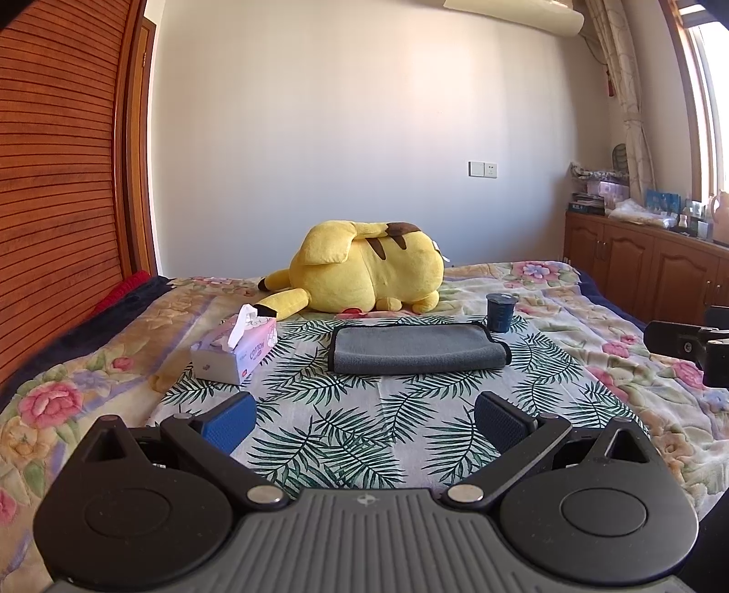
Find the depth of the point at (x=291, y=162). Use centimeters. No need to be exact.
161 centimeters

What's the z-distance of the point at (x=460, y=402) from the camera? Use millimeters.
429 millimeters

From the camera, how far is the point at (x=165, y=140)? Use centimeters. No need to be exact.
149 centimeters

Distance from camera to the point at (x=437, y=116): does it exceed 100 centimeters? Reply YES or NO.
YES

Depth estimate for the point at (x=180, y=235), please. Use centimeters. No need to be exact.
170 centimeters

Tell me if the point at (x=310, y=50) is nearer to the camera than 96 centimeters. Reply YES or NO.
NO

